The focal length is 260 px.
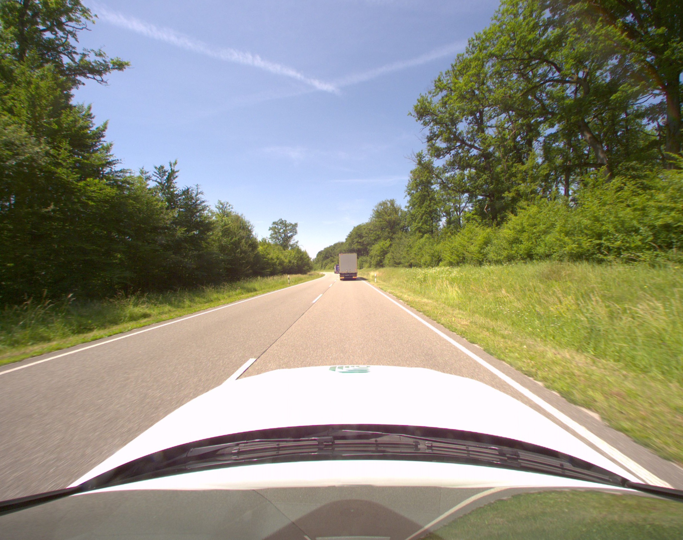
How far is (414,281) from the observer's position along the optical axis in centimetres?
2193

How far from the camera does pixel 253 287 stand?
2222 cm

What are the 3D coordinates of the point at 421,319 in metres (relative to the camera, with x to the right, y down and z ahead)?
(2.24, 1.50, 7.63)

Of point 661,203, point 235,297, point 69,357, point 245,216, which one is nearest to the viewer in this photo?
point 69,357

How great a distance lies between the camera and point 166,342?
5582 mm

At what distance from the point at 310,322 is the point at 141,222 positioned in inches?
544

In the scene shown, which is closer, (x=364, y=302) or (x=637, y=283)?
(x=637, y=283)

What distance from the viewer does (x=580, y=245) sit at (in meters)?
9.97

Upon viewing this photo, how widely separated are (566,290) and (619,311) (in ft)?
6.87

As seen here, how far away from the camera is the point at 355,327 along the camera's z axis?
22.1 ft

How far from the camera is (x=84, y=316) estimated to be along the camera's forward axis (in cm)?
962

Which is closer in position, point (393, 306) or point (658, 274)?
point (658, 274)

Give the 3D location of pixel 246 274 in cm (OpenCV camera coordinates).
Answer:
(-1253, 72, 3199)

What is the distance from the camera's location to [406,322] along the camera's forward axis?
734 cm

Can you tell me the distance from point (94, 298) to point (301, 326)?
11.4 m

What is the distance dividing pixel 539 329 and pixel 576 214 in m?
7.77

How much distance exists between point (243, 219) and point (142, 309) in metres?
24.3

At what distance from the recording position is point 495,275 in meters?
13.1

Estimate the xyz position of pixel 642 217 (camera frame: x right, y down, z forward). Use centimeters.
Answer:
(910, -153, 784)

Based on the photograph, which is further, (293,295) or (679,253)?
(293,295)

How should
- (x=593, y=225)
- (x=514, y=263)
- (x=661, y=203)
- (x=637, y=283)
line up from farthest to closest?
1. (x=514, y=263)
2. (x=593, y=225)
3. (x=661, y=203)
4. (x=637, y=283)

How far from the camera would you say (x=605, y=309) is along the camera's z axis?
595cm

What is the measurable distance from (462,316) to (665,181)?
7024 mm
